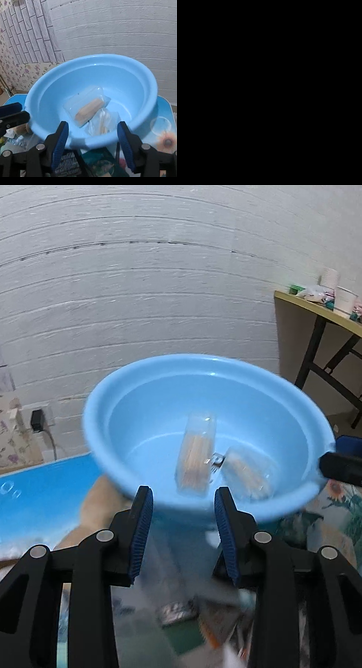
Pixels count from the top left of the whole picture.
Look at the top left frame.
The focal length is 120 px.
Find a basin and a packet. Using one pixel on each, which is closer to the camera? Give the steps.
Basin: at (55, 86), depth ≈ 29.0 cm
Packet: at (87, 110), depth ≈ 26.2 cm
Compare the depths: 26.2 < 29.0
Answer: packet
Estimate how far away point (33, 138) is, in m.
0.206
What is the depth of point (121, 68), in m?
0.277
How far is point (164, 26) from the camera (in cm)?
45.7
